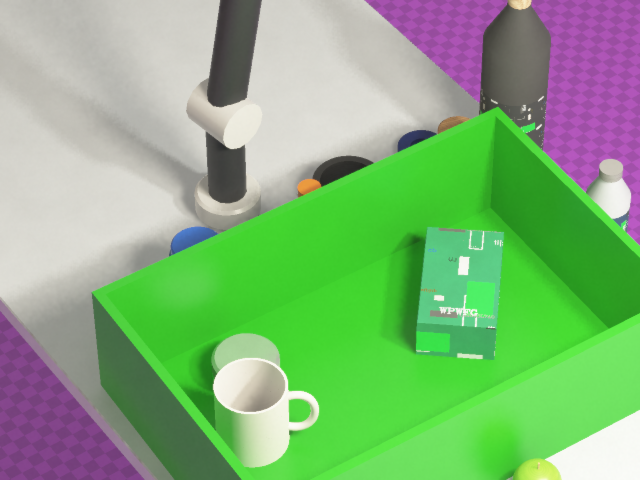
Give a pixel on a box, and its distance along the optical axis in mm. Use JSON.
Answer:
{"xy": [459, 293], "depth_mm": 3308}

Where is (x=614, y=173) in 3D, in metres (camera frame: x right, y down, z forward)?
(0.372, -0.084, 3.322)

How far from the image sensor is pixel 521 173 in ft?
11.100

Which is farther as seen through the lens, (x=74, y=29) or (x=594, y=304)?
(x=74, y=29)

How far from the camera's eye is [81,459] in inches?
158.68

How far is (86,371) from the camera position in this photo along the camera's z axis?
3.306 m

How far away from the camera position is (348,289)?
3.398m

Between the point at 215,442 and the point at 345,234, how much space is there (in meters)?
0.455

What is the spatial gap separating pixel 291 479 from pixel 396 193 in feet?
1.370

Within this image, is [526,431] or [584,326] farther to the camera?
[584,326]

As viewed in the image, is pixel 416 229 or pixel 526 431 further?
pixel 416 229

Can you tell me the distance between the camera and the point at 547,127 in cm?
454.2

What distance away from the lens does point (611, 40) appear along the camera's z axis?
4699 mm

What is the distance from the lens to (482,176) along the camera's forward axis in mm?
3447

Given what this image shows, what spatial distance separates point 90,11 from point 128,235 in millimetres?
459

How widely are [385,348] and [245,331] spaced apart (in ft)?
0.591

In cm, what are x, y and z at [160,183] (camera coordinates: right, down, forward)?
(-21.5, -7.6, 354.1)

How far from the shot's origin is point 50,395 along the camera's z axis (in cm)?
412.1
